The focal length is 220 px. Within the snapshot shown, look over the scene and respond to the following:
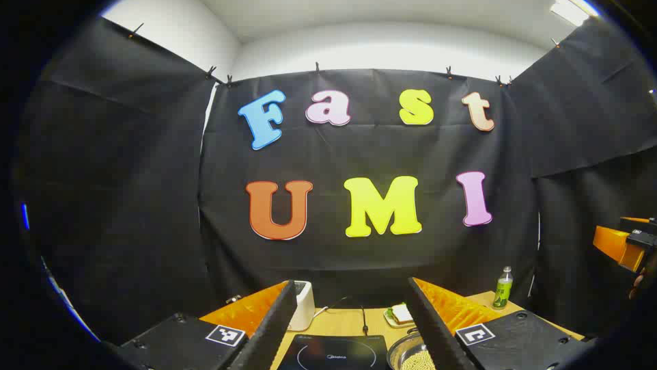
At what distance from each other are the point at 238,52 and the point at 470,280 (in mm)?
3181

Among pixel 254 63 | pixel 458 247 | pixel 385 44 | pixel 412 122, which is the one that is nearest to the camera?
pixel 458 247

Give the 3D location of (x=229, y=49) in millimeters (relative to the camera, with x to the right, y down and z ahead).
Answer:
(-1189, -1725, 1834)

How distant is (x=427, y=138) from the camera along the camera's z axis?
102.3 cm

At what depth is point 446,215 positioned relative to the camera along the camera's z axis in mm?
911

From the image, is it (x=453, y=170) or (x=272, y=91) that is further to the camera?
(x=272, y=91)

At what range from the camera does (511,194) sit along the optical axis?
86.0 centimetres

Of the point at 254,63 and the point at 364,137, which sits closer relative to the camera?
the point at 364,137

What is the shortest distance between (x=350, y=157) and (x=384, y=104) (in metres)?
0.40

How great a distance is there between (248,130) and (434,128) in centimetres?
100.6

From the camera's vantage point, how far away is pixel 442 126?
1.02m

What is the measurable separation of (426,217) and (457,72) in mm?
1195

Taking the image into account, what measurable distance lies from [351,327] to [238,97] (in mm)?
1462

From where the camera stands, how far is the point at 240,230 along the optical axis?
97.8 centimetres

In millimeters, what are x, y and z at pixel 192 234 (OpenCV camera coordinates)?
(-675, 265, 898)

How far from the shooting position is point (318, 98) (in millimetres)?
1134

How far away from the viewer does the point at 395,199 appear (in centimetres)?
97.3

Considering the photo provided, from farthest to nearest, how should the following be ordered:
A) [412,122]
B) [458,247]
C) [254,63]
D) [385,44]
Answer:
1. [254,63]
2. [385,44]
3. [412,122]
4. [458,247]

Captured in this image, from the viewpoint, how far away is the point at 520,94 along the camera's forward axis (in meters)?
0.85

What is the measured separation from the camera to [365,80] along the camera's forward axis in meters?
1.15

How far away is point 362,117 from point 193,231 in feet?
3.57

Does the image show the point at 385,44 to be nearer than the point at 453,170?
No

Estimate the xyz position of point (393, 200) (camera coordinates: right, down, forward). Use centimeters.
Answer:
(30.1, 7.9, 97.4)
